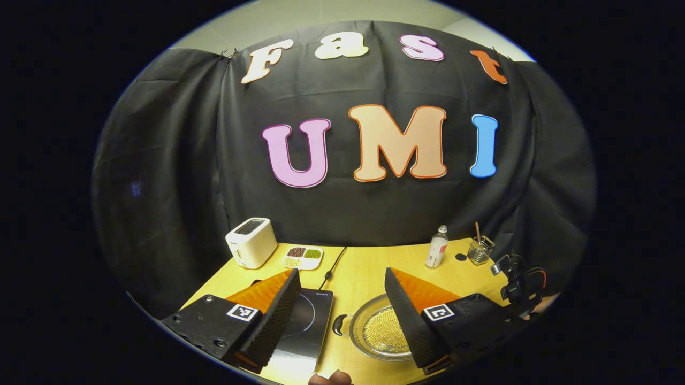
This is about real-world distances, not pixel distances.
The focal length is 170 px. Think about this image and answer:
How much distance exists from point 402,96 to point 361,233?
0.632 metres

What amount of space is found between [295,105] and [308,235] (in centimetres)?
62.6

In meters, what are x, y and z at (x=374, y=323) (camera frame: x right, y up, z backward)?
(0.078, -0.358, -0.302)

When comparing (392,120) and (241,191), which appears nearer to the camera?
(392,120)

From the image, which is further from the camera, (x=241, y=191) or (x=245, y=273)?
(x=241, y=191)

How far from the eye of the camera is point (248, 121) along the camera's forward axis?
59.7 centimetres

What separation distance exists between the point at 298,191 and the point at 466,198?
2.311 feet

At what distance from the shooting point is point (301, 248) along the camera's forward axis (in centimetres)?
70.4

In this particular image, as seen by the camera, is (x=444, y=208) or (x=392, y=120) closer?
(x=392, y=120)

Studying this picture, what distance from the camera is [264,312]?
0.071m

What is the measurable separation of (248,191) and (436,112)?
2.834 ft

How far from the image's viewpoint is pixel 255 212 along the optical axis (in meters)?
0.751

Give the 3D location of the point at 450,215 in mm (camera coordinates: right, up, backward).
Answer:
(466, -97, -628)

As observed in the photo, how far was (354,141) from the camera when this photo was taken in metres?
0.561

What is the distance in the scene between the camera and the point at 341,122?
21.35 inches

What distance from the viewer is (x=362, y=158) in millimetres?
574

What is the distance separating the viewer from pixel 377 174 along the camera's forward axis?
0.592 meters

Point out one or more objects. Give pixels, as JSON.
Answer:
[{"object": "pot", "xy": [381, 331]}, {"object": "black cloth wall", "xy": [176, 160]}]
